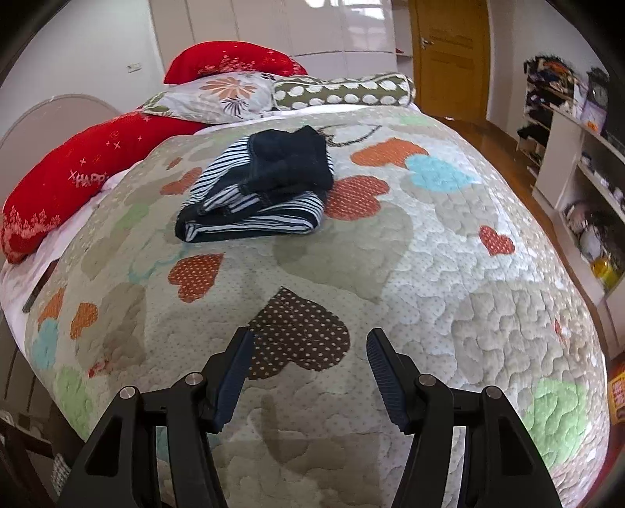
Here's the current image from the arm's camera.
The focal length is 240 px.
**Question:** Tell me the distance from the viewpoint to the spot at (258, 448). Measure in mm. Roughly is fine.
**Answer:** 107

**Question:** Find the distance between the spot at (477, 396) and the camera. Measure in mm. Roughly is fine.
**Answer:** 64

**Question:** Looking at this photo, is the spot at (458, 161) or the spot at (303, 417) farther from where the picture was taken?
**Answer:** spot at (458, 161)

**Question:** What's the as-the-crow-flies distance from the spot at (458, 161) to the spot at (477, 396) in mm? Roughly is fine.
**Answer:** 332

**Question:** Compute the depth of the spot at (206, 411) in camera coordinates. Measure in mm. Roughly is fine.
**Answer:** 62

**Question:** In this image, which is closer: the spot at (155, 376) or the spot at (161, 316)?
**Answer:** spot at (155, 376)

